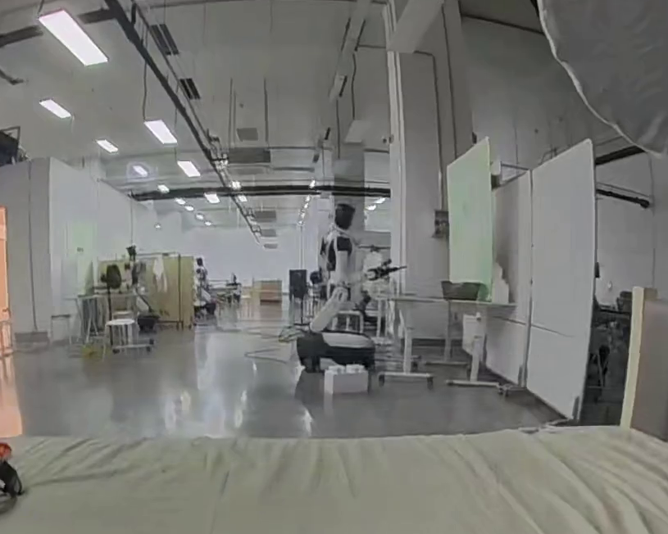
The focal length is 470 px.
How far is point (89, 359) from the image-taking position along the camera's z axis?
479.2 centimetres

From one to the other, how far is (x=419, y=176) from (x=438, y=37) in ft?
6.905

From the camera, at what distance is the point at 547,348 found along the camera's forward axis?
3119mm

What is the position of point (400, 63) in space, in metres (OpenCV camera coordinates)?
(0.941, -2.775, 6.030)

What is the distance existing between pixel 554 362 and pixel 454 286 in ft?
3.730

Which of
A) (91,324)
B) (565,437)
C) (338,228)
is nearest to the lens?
(565,437)

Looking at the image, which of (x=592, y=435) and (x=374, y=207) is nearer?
(x=592, y=435)

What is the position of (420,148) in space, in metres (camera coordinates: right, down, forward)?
(1.130, -1.563, 5.993)

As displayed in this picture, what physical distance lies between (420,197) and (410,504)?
549.6 centimetres

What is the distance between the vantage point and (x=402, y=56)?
19.783 ft

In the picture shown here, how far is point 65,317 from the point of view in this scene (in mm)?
5971

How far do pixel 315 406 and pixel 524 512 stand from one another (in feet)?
8.394

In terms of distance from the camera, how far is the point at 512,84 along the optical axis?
670.3 cm

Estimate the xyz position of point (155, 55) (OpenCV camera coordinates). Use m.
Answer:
(-2.293, -3.119, 5.935)

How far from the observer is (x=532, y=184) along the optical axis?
3479mm

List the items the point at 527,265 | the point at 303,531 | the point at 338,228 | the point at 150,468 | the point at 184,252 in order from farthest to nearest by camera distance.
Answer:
the point at 184,252
the point at 338,228
the point at 527,265
the point at 150,468
the point at 303,531

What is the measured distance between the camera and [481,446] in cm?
94.2

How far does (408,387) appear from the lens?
367.2 cm

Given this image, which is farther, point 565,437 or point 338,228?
point 338,228

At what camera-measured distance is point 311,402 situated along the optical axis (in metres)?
3.193

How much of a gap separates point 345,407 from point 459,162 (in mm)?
2685

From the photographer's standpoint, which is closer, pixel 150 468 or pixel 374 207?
pixel 150 468

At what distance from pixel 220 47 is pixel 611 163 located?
6983mm
